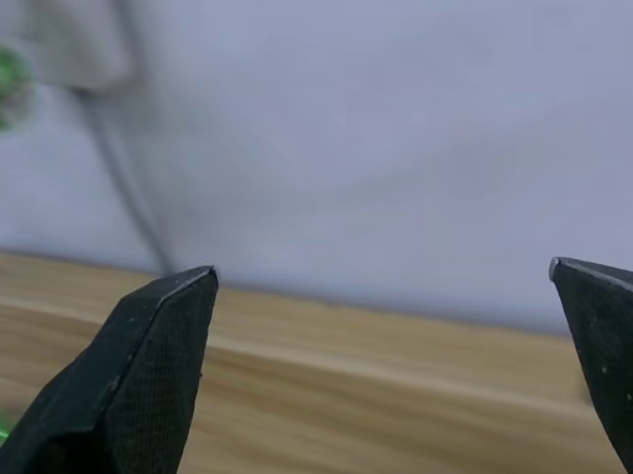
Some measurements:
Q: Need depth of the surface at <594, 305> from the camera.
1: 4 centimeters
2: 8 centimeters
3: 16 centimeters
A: 2
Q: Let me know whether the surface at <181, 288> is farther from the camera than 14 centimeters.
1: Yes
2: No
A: 2
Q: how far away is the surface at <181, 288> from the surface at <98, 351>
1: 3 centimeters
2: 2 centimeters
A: 2
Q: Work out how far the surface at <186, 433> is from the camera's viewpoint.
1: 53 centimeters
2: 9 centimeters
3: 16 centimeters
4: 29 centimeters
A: 2
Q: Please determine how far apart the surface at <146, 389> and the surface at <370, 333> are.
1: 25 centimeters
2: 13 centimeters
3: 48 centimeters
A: 1
